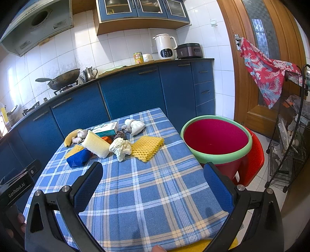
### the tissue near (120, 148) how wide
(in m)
It's about 0.051 m across.

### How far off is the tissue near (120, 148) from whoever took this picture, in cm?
Depth: 29.0 cm.

